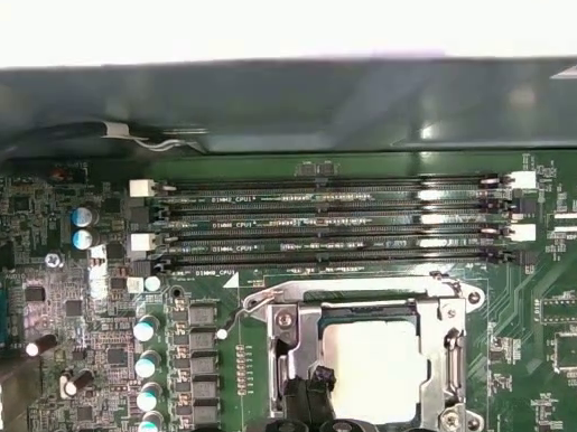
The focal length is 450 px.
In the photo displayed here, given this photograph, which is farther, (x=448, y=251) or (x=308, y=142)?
(x=448, y=251)

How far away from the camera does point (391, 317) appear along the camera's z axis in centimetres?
18.5

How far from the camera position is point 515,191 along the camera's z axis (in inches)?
7.09

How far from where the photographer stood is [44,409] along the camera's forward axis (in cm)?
18.3

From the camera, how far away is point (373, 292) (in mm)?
189

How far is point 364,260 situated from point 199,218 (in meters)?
0.071

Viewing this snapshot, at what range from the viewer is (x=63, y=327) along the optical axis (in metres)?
0.183

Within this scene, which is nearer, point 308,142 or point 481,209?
point 308,142

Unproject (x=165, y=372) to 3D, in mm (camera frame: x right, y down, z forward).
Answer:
(-52, 66, 186)

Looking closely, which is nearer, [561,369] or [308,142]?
[308,142]

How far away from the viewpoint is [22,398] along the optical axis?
0.170 m

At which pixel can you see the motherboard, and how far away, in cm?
(57, 319), 18.2 cm

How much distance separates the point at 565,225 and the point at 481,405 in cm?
8.7

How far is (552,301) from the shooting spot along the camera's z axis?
196mm

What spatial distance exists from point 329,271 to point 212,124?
0.084 meters

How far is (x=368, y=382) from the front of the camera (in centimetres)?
18.3

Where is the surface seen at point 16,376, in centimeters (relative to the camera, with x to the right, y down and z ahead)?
(-10.4, 6.1, 16.5)

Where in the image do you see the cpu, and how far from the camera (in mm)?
(377, 373), 183 mm
